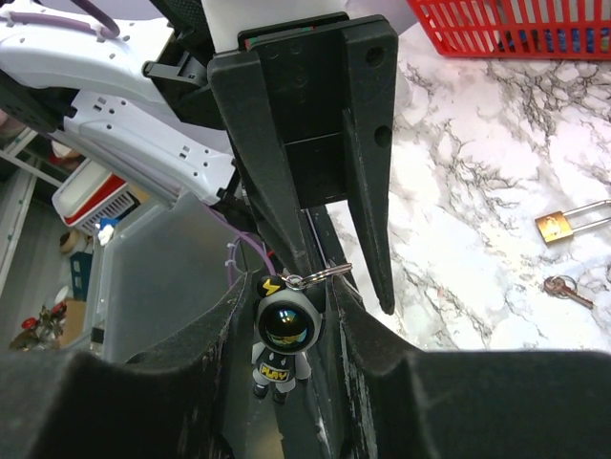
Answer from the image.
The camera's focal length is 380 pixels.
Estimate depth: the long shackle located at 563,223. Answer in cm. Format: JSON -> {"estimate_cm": 38.4}
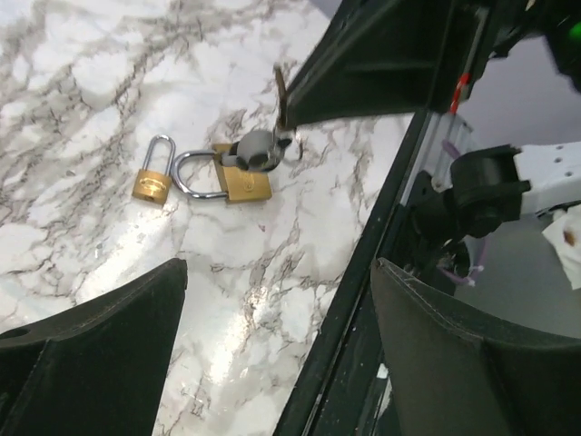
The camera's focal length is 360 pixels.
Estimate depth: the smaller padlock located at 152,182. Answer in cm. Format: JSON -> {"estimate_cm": 32.5}
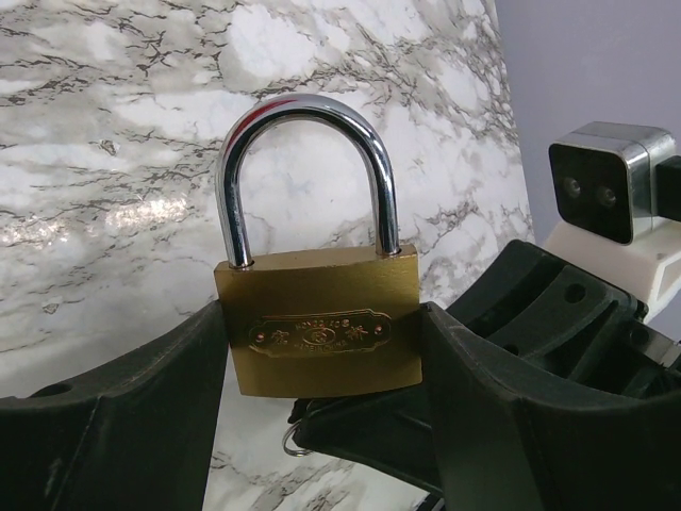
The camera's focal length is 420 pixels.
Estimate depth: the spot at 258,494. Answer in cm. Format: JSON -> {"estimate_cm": 21.4}
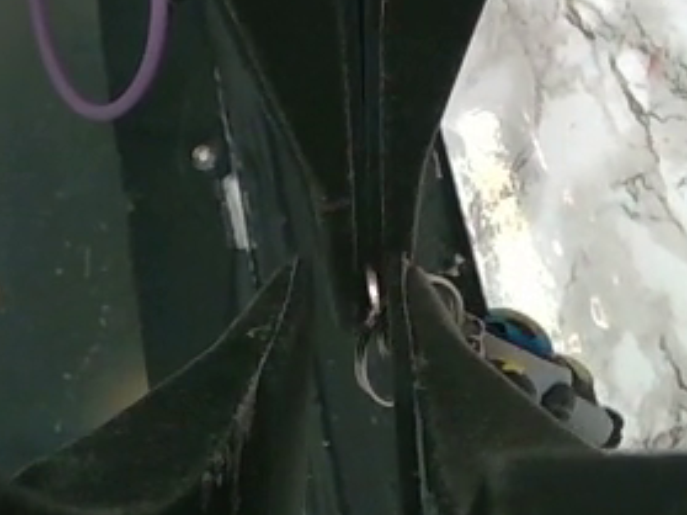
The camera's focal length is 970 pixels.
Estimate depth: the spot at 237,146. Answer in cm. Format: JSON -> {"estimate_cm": 44.5}
